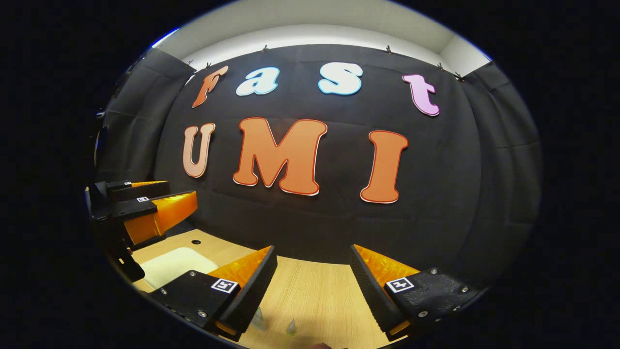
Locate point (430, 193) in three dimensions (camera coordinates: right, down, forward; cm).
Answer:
(45.9, 1.6, 47.4)

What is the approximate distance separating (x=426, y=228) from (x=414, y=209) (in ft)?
0.41

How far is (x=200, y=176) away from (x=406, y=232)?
91.8 centimetres

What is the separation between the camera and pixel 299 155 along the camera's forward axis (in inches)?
20.27

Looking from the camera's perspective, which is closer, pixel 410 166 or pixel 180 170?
pixel 410 166

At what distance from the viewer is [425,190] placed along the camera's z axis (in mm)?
476

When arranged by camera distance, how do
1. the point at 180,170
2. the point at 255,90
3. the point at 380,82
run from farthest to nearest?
1. the point at 180,170
2. the point at 255,90
3. the point at 380,82

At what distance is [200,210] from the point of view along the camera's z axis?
650 millimetres

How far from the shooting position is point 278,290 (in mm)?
430

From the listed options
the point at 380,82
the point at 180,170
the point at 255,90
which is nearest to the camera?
the point at 380,82

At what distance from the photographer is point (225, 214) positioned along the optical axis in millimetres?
623

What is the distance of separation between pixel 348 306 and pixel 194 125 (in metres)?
1.06

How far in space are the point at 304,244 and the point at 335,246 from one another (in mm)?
120

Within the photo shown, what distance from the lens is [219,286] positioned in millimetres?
63

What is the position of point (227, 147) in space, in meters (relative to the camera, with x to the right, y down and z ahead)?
(-0.322, -0.190, 0.563)

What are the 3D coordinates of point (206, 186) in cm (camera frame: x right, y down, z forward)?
(-46.1, -1.4, 61.4)

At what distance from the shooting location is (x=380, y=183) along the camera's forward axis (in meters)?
0.49

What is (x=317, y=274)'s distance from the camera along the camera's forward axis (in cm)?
55.8

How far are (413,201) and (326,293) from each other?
481 millimetres

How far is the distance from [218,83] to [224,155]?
18.62 inches

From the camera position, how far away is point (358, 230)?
1.775 feet

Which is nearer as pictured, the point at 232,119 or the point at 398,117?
the point at 398,117
